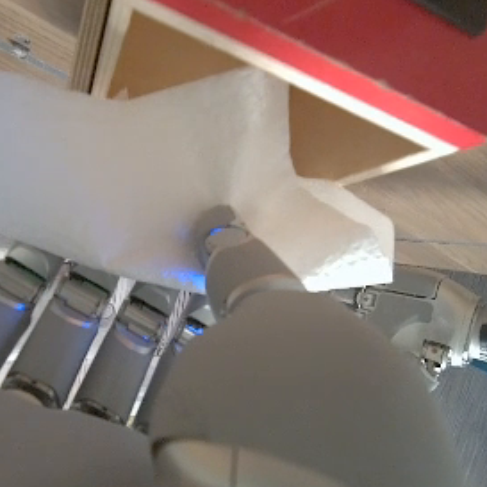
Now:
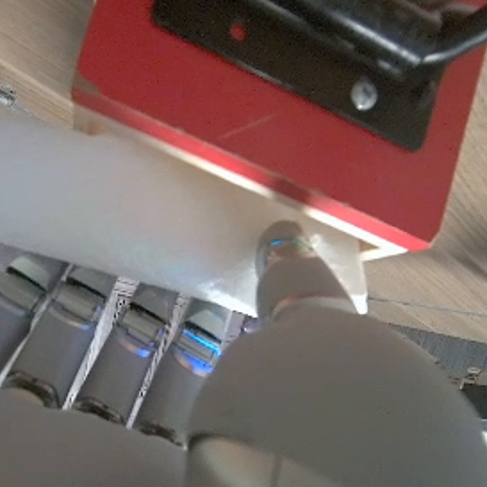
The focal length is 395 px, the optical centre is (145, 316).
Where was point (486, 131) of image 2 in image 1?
out of view
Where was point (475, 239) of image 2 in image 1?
out of view
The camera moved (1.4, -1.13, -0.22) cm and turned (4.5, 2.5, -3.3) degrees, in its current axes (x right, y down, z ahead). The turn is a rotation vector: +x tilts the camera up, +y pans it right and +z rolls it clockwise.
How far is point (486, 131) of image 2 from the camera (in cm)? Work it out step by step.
In image 1: out of view, so can't triangulate
Estimated depth ≈ 20.0 cm
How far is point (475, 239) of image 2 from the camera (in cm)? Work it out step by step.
In image 1: out of view, so can't triangulate
Estimated depth ≈ 32.2 cm
